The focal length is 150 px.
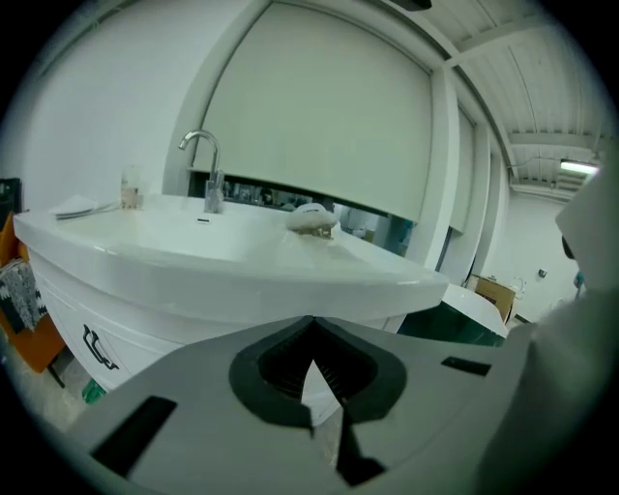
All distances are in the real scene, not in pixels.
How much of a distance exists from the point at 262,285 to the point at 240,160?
2.454 ft

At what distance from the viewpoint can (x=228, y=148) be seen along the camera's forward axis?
58.9cm

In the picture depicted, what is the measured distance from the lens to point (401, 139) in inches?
30.93

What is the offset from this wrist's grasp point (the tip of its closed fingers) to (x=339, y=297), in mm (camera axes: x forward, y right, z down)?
(19, 19, -5)

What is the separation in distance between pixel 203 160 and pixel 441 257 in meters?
2.509

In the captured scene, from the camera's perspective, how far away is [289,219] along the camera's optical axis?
49.2 cm

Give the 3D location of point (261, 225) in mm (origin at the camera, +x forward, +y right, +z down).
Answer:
(449, -157, -62)

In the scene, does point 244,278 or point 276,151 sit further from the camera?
point 276,151

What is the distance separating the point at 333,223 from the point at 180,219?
47.7 cm

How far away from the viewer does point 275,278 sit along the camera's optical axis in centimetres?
11.5

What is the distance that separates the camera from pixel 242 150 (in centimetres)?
60.9

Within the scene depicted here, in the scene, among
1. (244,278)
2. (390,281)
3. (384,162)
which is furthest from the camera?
(384,162)

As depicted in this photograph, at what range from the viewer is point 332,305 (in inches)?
5.08

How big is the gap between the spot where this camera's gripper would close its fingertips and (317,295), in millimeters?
17

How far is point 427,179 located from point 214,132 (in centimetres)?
147.5

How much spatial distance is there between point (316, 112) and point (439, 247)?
127.9 cm

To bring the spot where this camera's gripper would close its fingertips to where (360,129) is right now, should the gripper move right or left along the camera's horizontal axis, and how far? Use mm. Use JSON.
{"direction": "right", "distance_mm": 285}

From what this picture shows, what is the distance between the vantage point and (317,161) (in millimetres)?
715

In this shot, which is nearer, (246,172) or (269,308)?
(269,308)

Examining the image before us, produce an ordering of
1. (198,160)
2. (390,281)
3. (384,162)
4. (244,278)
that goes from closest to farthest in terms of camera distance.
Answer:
(244,278)
(390,281)
(198,160)
(384,162)

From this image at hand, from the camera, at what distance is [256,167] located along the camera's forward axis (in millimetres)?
653

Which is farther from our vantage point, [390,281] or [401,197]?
[401,197]

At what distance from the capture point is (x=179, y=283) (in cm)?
9.9

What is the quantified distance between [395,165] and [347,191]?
0.417 metres

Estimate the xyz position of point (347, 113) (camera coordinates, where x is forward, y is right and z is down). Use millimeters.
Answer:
(663, 213, -766)

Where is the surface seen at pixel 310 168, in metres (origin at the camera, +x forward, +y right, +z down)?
(0.718, 0.000, -0.405)
